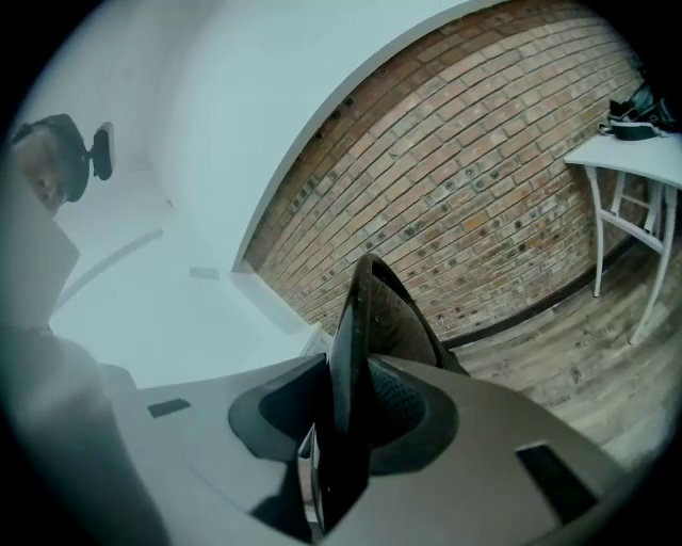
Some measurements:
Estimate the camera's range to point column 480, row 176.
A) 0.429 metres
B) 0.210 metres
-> A
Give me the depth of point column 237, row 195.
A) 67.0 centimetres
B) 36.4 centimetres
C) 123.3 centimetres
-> A
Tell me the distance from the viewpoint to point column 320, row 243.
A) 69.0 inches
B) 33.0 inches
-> B
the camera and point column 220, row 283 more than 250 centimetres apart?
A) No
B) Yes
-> A
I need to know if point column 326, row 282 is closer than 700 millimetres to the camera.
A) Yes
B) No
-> B
